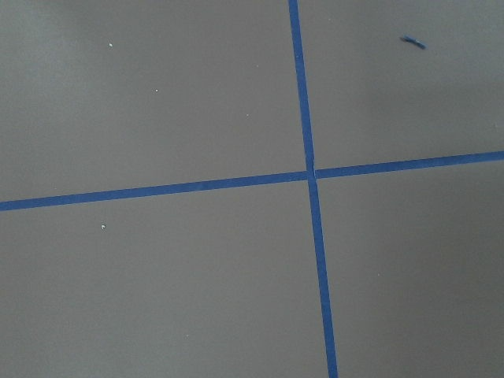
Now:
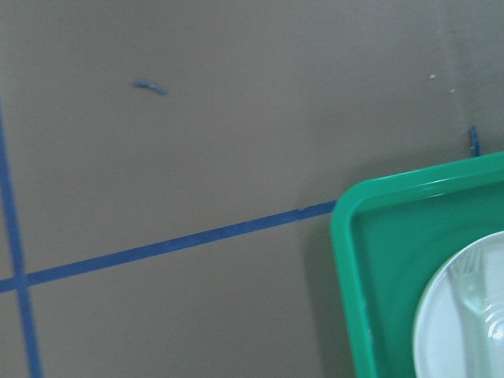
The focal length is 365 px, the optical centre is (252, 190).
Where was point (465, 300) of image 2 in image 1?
out of view
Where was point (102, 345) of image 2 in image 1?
[365, 229]
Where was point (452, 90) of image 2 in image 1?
out of view
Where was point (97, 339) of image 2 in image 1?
[361, 224]
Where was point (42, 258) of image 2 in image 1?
[327, 161]
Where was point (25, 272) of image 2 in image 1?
[314, 169]
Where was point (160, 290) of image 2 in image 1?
[411, 195]
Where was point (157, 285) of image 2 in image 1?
[409, 191]
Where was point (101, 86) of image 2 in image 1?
[381, 38]
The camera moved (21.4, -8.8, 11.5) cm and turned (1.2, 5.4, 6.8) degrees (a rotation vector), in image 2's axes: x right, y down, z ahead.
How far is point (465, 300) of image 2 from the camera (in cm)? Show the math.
Same point in image 1: out of view, so can't triangulate
Depth ≈ 31.2 cm
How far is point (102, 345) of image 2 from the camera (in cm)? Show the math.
Same point in image 1: (365, 229)
Lens distortion: small
With the camera's turn undone = (365, 229) rotated by (-1.2, -5.4, -6.8) degrees = (333, 224)
Shift in x = 333 − 102 = 231 px
Pixels from centre = 333 − 252 = 81 px
Depth = (focal length × move right − pixels from centre × move ahead) ÷ shift = (365 × 21.4 − 81 × 11.5) ÷ 231 = (7811 − 931.5) ÷ 231 = 6879.5 ÷ 231 = 29.8 cm
